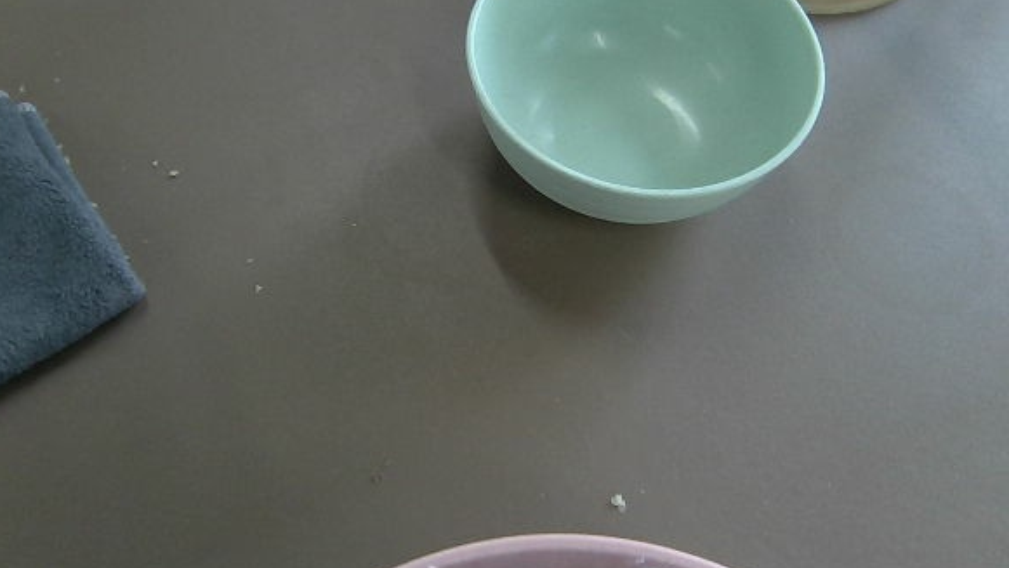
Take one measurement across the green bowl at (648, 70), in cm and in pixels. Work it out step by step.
Real size ≈ 13.2 cm
Edge pixels: (469, 73), (824, 73)
Size in the image = 824 - 469 = 355 px
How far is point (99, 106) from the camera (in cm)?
35.9
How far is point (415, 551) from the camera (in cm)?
27.3
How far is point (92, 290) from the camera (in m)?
0.301
